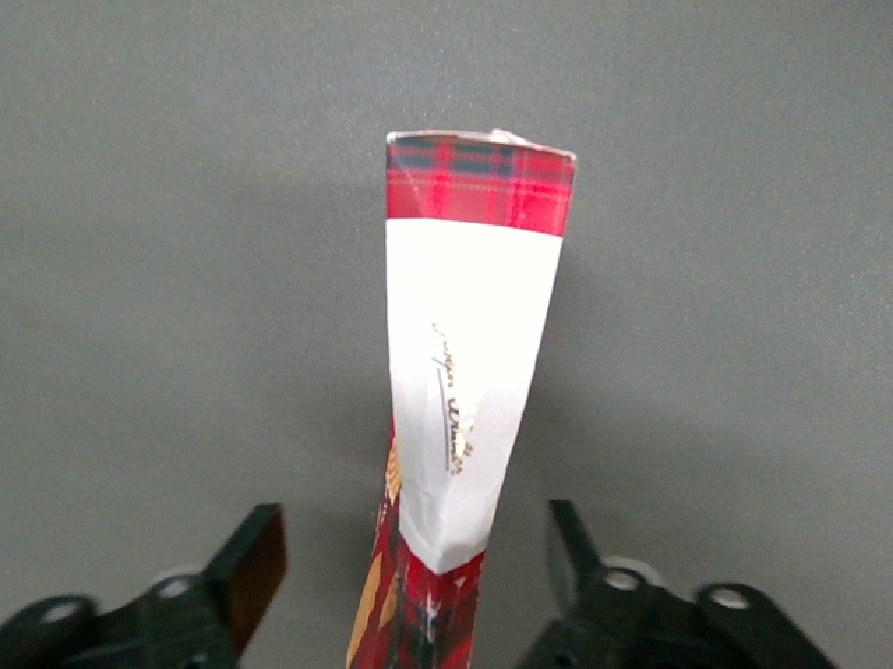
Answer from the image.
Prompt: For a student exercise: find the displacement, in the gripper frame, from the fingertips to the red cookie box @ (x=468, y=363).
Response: 1.5 cm right; 5.6 cm up; 4.5 cm back

